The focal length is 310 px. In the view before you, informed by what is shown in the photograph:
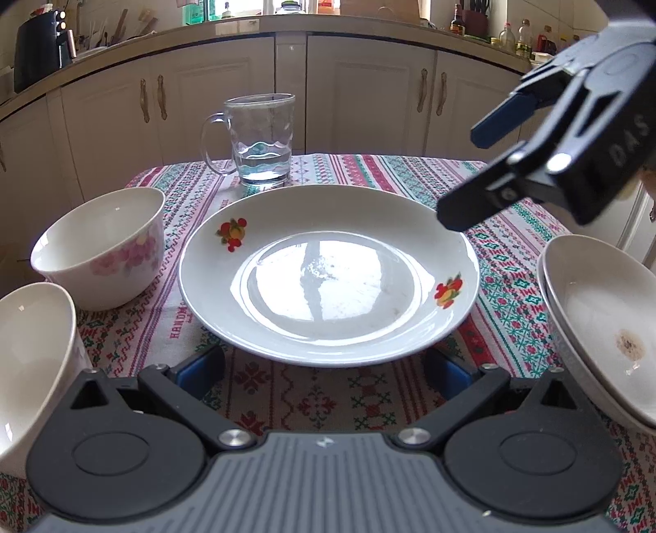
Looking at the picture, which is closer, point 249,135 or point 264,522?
point 264,522

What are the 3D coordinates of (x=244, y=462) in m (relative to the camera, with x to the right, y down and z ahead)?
(-0.016, 0.036, 0.050)

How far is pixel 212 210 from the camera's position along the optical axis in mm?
284

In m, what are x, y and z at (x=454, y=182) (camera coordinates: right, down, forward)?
(0.168, -0.121, 0.358)

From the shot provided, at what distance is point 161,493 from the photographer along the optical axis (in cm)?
3.9

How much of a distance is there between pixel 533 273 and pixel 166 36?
952mm

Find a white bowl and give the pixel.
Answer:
(33, 369)

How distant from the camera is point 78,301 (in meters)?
0.148

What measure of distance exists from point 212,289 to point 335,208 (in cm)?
12.2

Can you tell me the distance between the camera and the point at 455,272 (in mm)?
171

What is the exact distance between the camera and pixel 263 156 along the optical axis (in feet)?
1.004

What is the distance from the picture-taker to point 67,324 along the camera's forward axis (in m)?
0.108

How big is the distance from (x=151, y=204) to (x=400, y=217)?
0.191 meters

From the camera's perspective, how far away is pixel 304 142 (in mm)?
855

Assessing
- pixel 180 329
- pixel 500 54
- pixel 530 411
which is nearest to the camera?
pixel 530 411

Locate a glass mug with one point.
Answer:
(263,140)

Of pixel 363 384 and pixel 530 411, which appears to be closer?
pixel 530 411

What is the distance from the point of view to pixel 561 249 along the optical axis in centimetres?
17.7

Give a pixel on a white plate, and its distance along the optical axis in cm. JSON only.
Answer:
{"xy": [328, 279], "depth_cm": 19.7}

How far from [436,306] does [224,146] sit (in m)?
0.865

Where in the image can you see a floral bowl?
(103, 246)
